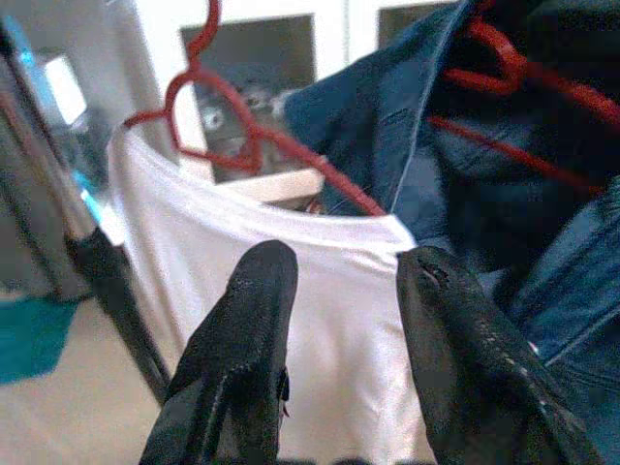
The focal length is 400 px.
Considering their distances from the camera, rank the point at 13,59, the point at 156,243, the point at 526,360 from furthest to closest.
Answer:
the point at 156,243 > the point at 13,59 > the point at 526,360

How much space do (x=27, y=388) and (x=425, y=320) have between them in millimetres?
1153

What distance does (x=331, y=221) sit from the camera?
21.4 cm

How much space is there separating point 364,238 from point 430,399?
13.2 centimetres

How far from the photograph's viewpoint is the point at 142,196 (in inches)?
12.79

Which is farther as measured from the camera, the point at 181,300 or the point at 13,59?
the point at 181,300

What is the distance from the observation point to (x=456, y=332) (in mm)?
66

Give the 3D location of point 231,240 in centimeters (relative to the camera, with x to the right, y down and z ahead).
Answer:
(-5.7, 0.6, 27.1)

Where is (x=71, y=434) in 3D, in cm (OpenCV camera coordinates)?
(-52.8, 44.0, 85.0)

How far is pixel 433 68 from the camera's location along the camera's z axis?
8.14 inches

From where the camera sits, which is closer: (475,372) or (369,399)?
(475,372)

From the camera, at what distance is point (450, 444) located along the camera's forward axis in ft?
0.228

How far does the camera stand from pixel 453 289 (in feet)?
0.241

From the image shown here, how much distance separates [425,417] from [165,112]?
0.244 m

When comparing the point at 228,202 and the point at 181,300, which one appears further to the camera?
the point at 181,300

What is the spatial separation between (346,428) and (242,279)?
0.921 feet

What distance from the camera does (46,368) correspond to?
961 mm

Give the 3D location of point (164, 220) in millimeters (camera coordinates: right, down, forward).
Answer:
(-122, -10, 321)

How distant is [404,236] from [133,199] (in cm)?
24.8

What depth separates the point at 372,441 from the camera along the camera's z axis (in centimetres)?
29.2

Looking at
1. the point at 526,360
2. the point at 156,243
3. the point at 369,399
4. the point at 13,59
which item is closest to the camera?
the point at 526,360

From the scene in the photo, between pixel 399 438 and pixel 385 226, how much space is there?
16.8 cm

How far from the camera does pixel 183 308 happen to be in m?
0.382
